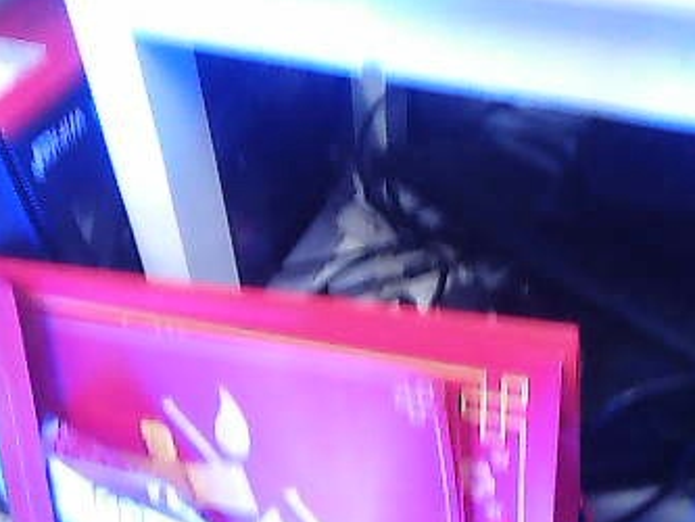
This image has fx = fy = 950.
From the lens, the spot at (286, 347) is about 49.7 cm away.
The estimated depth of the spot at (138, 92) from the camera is 55.6 cm.
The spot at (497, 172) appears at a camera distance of 85.6 cm.
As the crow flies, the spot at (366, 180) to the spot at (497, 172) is 13.1 cm.
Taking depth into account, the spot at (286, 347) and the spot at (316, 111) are 42.3 cm apart.
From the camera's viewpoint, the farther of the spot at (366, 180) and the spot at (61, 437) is the spot at (366, 180).
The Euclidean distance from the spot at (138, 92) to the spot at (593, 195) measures 36.0 cm.
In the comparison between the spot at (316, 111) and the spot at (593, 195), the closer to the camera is the spot at (593, 195).
